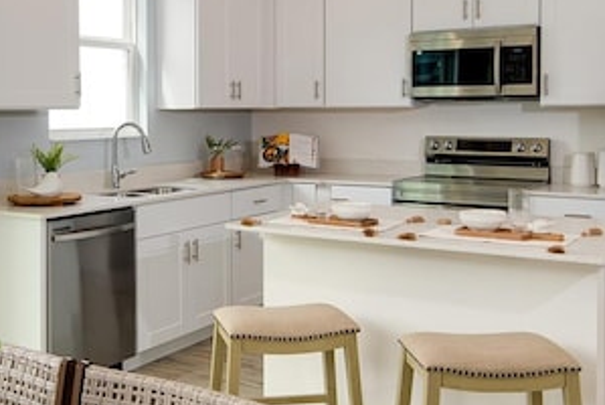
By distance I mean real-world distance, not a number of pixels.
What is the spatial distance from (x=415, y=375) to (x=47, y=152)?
7.63 ft

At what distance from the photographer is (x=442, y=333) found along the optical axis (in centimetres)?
282

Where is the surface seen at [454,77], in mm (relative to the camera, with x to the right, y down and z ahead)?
(854, -706, 5074)

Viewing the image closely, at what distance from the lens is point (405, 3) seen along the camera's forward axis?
5.24 m

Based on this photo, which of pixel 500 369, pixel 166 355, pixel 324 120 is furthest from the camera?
pixel 324 120

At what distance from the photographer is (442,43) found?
16.7 ft

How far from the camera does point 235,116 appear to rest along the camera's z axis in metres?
6.03

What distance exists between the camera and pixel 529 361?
2445mm

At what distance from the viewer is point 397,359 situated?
3052mm

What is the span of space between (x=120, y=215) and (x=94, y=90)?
1091 millimetres

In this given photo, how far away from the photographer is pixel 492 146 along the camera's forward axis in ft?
17.4

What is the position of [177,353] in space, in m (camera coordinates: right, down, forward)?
(-0.69, 0.82, 4.72)

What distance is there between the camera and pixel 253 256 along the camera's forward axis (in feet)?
17.0

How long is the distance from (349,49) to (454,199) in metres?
1.20

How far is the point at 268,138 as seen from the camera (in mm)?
5964

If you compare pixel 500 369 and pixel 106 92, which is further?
pixel 106 92

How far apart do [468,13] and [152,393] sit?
4.03m

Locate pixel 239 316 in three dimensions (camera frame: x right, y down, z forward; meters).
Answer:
(-0.21, 0.37, 2.82)

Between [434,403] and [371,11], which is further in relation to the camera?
[371,11]

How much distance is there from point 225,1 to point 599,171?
7.71ft

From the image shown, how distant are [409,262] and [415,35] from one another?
8.12 ft

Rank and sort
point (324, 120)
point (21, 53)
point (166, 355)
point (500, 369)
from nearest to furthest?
1. point (500, 369)
2. point (21, 53)
3. point (166, 355)
4. point (324, 120)

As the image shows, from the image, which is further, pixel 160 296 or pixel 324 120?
pixel 324 120
